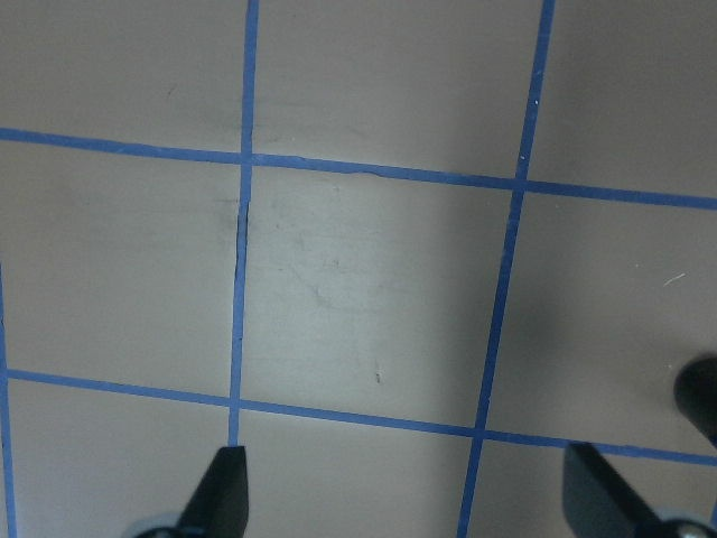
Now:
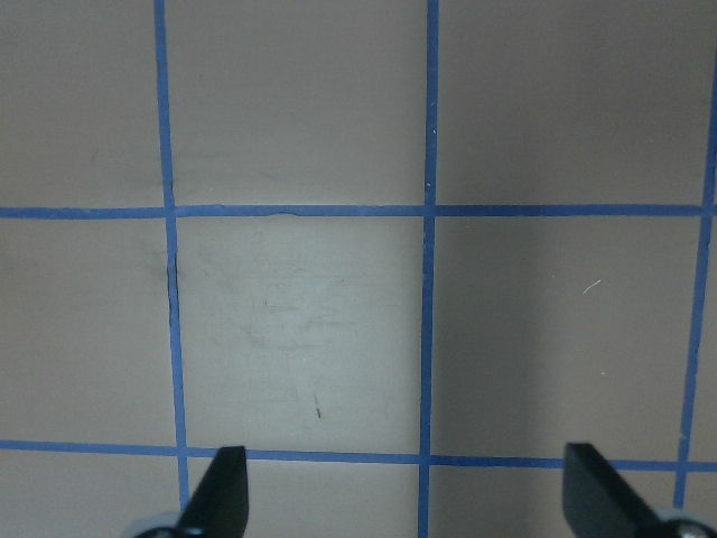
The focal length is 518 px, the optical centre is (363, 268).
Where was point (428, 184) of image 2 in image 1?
[522, 157]
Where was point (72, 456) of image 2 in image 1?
[121, 397]
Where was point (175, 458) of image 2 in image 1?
[226, 409]
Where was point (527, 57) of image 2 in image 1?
[646, 32]
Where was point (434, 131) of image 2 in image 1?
[536, 101]
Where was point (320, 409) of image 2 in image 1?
[380, 374]
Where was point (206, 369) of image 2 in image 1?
[268, 324]
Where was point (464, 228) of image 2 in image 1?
[553, 206]
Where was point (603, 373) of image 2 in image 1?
[670, 367]
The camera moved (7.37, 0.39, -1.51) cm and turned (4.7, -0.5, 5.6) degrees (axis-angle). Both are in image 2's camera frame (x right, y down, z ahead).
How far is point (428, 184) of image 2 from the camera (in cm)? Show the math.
Same point in image 1: (522, 157)
Lens distortion: small
Corrected for the turn = (522, 157) rotated by (-4.7, 0.5, -5.6) degrees = (515, 186)
Shift in x = 515 - 428 = 87 px
Pixels from centre = 515 - 363 = 152 px
Depth = (focal length × move right - pixels from centre × move ahead) / shift = (518 × 7.37 - 152 × (-1.51)) / 87 = (3817.66 - (-229.52)) / 87 = 4047.18 / 87 = 46.5 cm
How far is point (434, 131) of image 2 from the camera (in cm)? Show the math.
Same point in image 1: (536, 101)
Lens distortion: small
Corrected for the turn = (536, 101) rotated by (-4.7, 0.5, -5.6) degrees = (522, 131)
Shift in x = 522 - 434 = 88 px
Pixels from centre = 522 - 363 = 159 px
Depth = (focal length × move right - pixels from centre × move ahead) / shift = (518 × 7.37 - 159 × (-1.51)) / 88 = (3817.66 - (-240.09)) / 88 = 4057.75 / 88 = 46.1 cm
